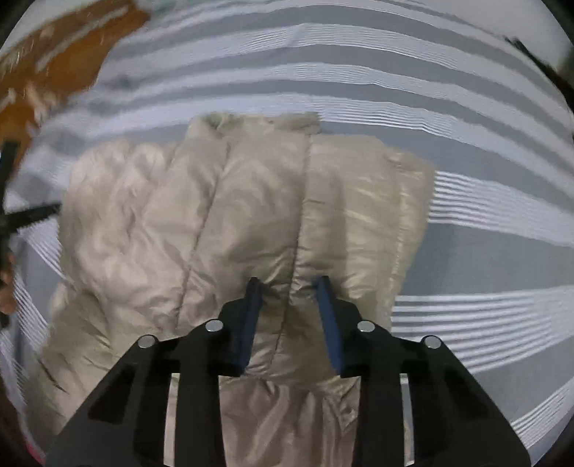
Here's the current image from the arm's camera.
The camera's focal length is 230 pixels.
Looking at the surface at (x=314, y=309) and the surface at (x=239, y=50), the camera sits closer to the surface at (x=314, y=309).
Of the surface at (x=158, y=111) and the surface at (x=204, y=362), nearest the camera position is the surface at (x=204, y=362).
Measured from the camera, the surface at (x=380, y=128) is 26.0 cm away.
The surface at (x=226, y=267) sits 12.7 cm from the camera.
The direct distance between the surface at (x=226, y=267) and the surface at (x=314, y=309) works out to 5.6 cm.
